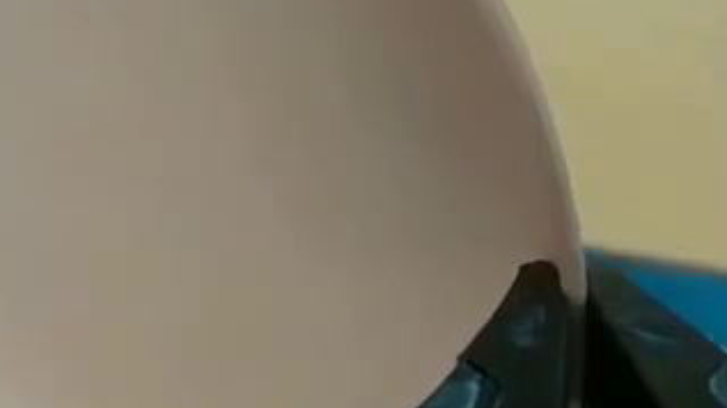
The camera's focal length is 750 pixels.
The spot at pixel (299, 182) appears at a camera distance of 14.2 cm.
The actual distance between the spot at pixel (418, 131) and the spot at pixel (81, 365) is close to 9.8 cm.
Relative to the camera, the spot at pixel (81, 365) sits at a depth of 17.5 cm.
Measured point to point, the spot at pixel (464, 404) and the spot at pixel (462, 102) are 6.3 cm apart.
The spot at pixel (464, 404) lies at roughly 6.6 cm from the camera.
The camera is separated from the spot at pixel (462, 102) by 11.9 cm.
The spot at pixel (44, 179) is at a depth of 16.4 cm.
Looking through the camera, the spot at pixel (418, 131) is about 12.5 cm away.
